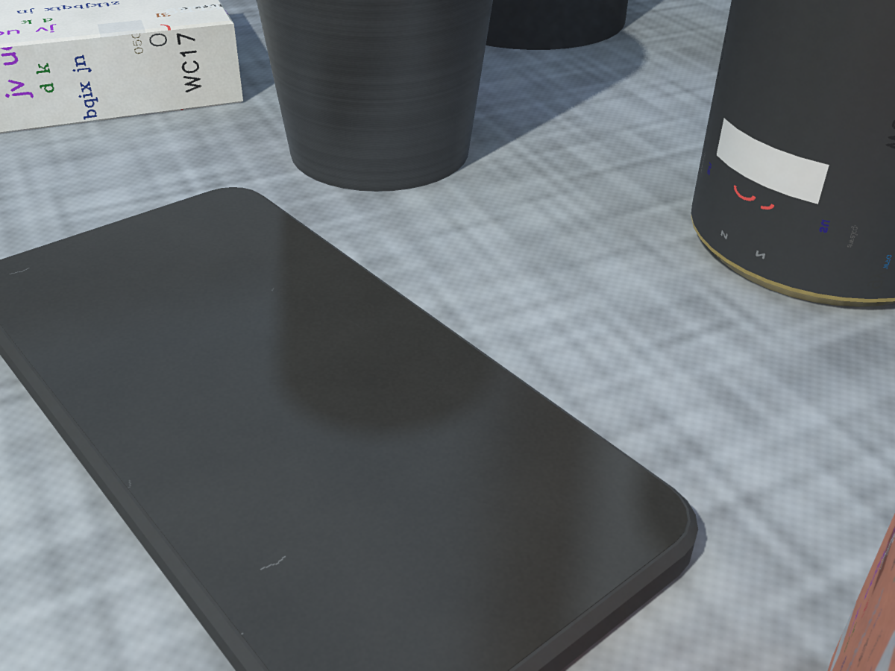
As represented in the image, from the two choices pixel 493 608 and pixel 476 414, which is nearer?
pixel 493 608

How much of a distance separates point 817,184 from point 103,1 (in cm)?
23.2

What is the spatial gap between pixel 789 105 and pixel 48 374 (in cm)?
16.0

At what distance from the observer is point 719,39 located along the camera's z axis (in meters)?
0.367

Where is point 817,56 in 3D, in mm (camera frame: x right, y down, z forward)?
(74, -56, 189)

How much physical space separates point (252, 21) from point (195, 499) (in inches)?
10.59

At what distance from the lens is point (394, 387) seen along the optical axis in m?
0.181

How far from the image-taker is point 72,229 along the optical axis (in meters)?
0.243

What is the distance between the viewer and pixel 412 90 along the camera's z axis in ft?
0.797

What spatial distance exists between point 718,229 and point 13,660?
173 millimetres

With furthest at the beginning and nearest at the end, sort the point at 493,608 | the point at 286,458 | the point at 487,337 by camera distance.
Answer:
the point at 487,337
the point at 286,458
the point at 493,608

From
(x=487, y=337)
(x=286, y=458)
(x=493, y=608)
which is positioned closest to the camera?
(x=493, y=608)

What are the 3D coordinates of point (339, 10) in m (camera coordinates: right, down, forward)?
(-0.026, -0.078, 0.227)

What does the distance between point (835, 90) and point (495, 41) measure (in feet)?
0.609

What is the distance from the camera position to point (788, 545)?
0.162 meters

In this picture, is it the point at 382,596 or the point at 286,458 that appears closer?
the point at 382,596

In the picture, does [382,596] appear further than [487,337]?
No

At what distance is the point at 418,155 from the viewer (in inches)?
10.14

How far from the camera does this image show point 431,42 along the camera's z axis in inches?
9.29

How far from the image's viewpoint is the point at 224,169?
27.1cm

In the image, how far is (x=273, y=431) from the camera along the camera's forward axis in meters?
0.171

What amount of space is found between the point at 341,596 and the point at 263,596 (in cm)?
1.2

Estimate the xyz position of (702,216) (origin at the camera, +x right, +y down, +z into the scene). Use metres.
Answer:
(0.063, -0.030, 0.234)
